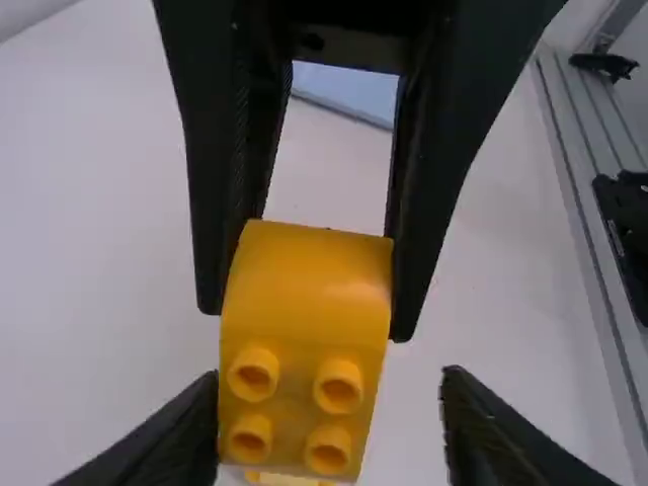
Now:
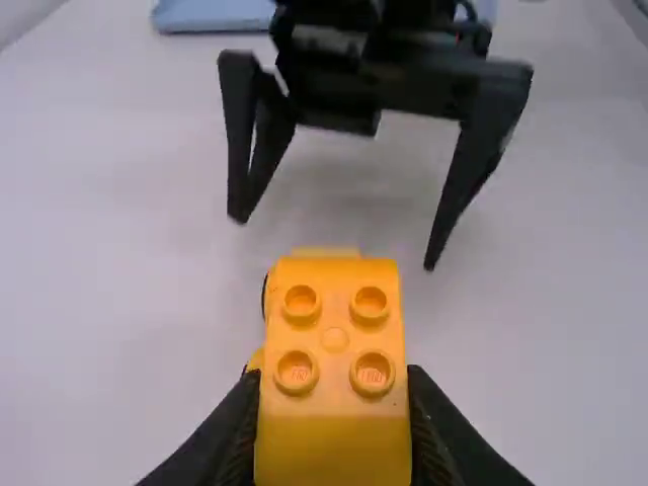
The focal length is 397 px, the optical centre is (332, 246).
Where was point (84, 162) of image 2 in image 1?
[113, 184]
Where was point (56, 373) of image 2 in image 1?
[82, 387]
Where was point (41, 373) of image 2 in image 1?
[69, 384]
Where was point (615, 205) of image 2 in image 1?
[517, 337]
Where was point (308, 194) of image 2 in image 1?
hidden
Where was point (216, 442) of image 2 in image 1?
on the gripper
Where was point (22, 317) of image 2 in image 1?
[52, 329]
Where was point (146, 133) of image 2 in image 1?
[172, 170]
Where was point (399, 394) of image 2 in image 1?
moved
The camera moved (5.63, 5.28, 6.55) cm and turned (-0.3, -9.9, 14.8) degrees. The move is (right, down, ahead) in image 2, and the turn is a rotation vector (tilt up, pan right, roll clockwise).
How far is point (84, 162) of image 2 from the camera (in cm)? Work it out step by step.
In image 1: (113, 184)
Lens distortion: small
With the camera's turn undone = (113, 184) rotated by (0.3, 9.9, -14.8) degrees = (187, 232)
Disparity in x = 187 - 84 = 103 px
Pixels from centre = 187 - 332 = -145 px
Depth = (focal length · move right - pixels from centre · move ahead) / disparity = (397 · 5.63 - (-145) · 6.55) / 103 = (2235.11 - (-949.75)) / 103 = 3184.86 / 103 = 30.9 cm
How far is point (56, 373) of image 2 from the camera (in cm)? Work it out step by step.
In image 1: (82, 387)
Lens distortion: small
With the camera's turn undone = (82, 387) rotated by (0.3, 9.9, -14.8) degrees = (208, 420)
Disparity in x = 208 - 56 = 152 px
Pixels from centre = 208 - 332 = -124 px
Depth = (focal length · move right - pixels from centre · move ahead) / disparity = (397 · 5.63 - (-124) · 6.55) / 152 = (2235.11 - (-812.2)) / 152 = 3047.31 / 152 = 20.0 cm
